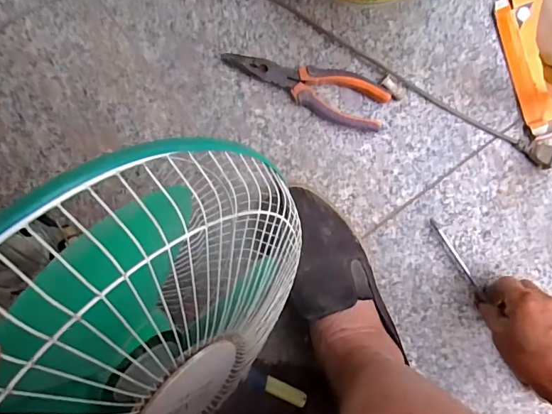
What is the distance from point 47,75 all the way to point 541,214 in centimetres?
56.7

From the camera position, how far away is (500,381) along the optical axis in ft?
1.630

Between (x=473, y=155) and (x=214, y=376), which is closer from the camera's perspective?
(x=214, y=376)

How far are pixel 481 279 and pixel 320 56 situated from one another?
31.1cm

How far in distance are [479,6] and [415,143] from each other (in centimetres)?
16.0

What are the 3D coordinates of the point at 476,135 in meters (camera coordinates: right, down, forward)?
(0.224, -0.079, 0.470)

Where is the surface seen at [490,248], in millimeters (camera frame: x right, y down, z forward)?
(247, 47, 484)

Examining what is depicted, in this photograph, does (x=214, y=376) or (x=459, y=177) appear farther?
(x=459, y=177)

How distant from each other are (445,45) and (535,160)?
0.162 meters

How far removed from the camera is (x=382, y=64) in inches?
18.02

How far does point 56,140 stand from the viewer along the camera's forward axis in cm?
45.9

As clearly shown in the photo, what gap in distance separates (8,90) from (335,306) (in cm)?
40.9

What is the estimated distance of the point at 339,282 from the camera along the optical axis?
42.1cm

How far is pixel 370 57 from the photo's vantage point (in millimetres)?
457

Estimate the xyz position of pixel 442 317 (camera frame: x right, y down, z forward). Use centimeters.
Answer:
(19.4, 12.8, 49.1)

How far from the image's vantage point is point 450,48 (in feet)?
1.503

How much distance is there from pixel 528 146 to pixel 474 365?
0.258 m

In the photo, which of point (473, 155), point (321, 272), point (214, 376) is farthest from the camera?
point (473, 155)

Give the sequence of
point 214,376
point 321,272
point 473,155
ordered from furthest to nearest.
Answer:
point 473,155, point 321,272, point 214,376

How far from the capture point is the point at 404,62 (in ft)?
1.510

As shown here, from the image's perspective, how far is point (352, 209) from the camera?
476 mm

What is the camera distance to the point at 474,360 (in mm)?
494

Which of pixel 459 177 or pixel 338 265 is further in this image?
pixel 459 177
